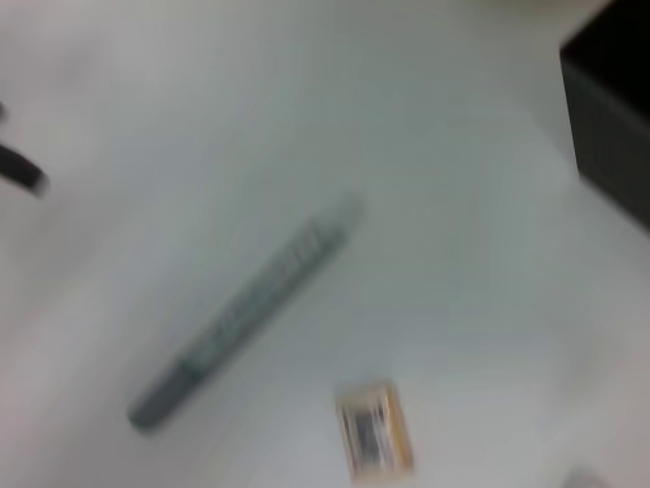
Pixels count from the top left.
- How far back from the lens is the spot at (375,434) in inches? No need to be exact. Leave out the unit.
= 12
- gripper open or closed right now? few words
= Can't tell from this view
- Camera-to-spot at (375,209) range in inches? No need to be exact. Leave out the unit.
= 13
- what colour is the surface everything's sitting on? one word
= White
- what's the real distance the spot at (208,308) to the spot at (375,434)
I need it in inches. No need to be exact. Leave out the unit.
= 4
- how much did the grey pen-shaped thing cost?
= I can't tell its price from a photo.
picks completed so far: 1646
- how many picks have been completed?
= 1646 picks have been completed so far.
